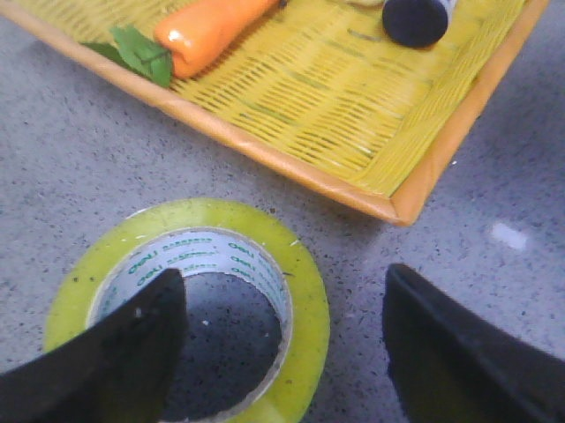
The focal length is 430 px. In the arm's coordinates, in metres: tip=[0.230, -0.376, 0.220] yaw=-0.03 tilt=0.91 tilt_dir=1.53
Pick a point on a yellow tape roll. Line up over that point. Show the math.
Yellow tape roll: pixel (197, 235)
Where the gripper would land: (273, 356)
Gap right in the picture: about -0.035 m
Gap up in the picture: about 0.053 m
Picture right, in the arm's axes = (cos(yaw), sin(yaw)) = (cos(-0.03), sin(-0.03)) = (1.000, -0.030)
Picture up, in the arm's axes = (-sin(yaw), cos(yaw)) = (0.030, 1.000)
Move = gap right * picture right + gap up * picture up = -0.035 * (1.000, -0.030) + 0.053 * (0.030, 1.000) = (-0.033, 0.054) m
Goal = tip + move = (0.230, -0.376) + (-0.033, 0.054) = (0.197, -0.322) m
Distance to move = sqrt((-0.033)^2 + 0.054^2) = 0.063 m
Lined up to begin with (within 0.02 m)? 0.063 >= 0.02, so no
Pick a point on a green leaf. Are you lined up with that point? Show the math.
Green leaf: pixel (150, 59)
Where the gripper would land: (273, 356)
Gap right in the picture: about -0.078 m
Gap up in the picture: about 0.175 m
Picture right, in the arm's axes = (cos(yaw), sin(yaw)) = (cos(-0.03), sin(-0.03)) = (1.000, -0.030)
Picture up, in the arm's axes = (-sin(yaw), cos(yaw)) = (0.030, 1.000)
Move = gap right * picture right + gap up * picture up = -0.078 * (1.000, -0.030) + 0.175 * (0.030, 1.000) = (-0.073, 0.177) m
Goal = tip + move = (0.230, -0.376) + (-0.073, 0.177) = (0.157, -0.199) m
Distance to move = sqrt((-0.073)^2 + 0.177^2) = 0.191 m
Lined up (within 0.02 m)? 0.191 >= 0.02, so no
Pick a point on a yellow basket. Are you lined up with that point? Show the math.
Yellow basket: pixel (356, 116)
Where the gripper would land: (273, 356)
Gap right in the picture: about 0.053 m
Gap up in the picture: about 0.164 m
Picture right, in the arm's axes = (cos(yaw), sin(yaw)) = (cos(-0.03), sin(-0.03)) = (1.000, -0.030)
Picture up, in the arm's axes = (-sin(yaw), cos(yaw)) = (0.030, 1.000)
Move = gap right * picture right + gap up * picture up = 0.053 * (1.000, -0.030) + 0.164 * (0.030, 1.000) = (0.058, 0.162) m
Goal = tip + move = (0.230, -0.376) + (0.058, 0.162) = (0.288, -0.214) m
Distance to move = sqrt(0.058^2 + 0.162^2) = 0.172 m
Lined up (within 0.02 m)? 0.172 >= 0.02, so no
